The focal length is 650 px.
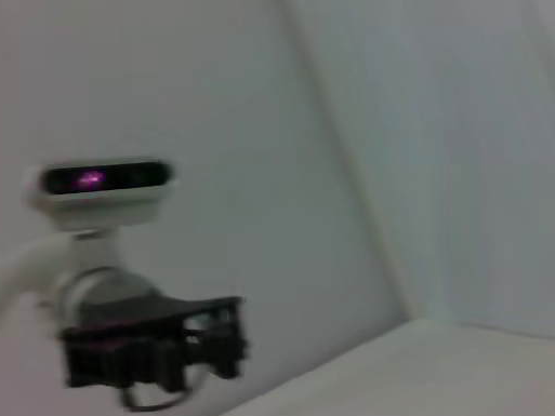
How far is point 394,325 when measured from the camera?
96.7cm

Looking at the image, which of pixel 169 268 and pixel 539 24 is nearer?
pixel 539 24

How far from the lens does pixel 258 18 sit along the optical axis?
0.917 m

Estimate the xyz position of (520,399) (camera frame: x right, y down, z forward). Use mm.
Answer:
(222, 175, 591)

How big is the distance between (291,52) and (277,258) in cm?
29.3

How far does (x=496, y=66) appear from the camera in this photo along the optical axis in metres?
0.609

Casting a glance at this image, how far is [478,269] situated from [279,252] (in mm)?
290

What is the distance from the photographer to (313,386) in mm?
834

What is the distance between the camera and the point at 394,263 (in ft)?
3.046

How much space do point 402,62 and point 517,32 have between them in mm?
172

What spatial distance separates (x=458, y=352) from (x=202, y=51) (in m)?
0.508

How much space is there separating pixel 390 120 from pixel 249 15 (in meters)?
0.266

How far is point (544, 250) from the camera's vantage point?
0.642m

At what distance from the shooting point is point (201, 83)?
88.8 cm

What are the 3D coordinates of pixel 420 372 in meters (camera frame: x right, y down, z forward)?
(0.162, 0.187, 0.739)

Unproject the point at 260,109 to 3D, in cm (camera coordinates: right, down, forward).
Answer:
(-2.4, -13.8, 91.8)

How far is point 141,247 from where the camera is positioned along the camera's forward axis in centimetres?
86.7

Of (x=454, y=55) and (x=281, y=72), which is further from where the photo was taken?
(x=281, y=72)

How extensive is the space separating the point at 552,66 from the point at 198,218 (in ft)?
1.636

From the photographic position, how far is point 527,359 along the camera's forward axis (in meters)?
0.673
